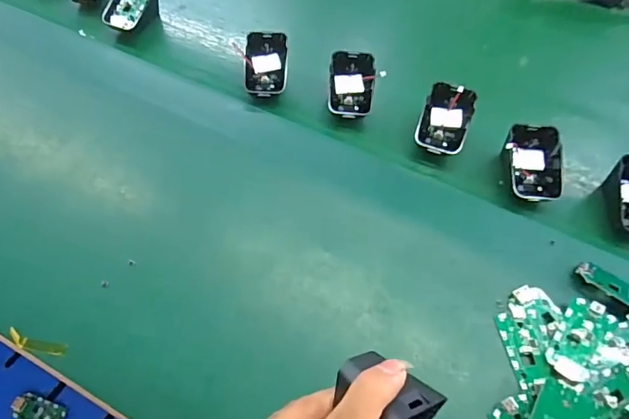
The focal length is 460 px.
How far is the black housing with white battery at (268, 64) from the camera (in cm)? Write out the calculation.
Edges: (267, 32), (265, 97)
True size ≈ 6.8 cm
Apparent size = √((267 - 265)² + (97 - 32)²) = 65 px
Distance = focal length · true size / apparent size = 460 · 6.8 / 65 = 48.1 cm
